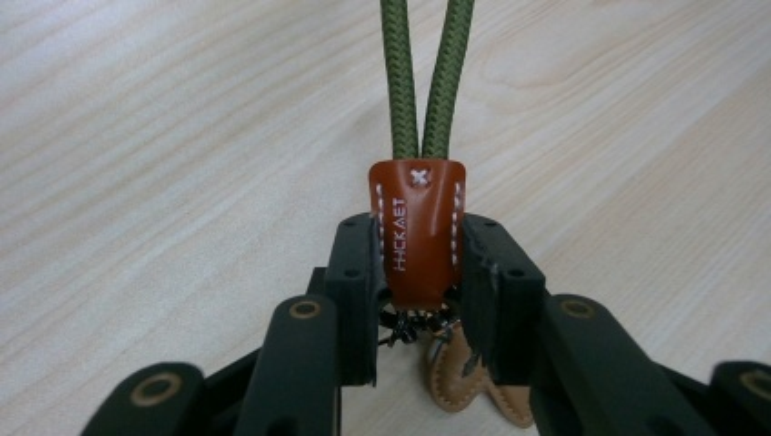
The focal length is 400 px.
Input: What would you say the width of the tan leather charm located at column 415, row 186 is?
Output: approximately 0.02 m
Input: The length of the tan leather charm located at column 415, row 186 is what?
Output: approximately 0.03 m
